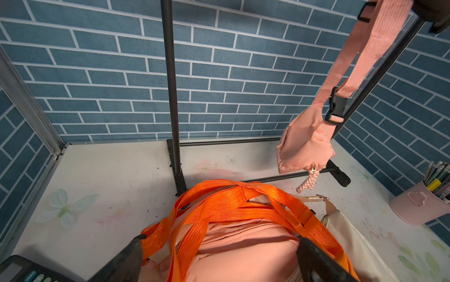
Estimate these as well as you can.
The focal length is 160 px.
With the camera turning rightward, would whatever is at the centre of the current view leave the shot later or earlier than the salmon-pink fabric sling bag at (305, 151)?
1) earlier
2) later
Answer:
1
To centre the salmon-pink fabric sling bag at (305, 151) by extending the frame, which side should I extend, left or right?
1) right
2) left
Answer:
1
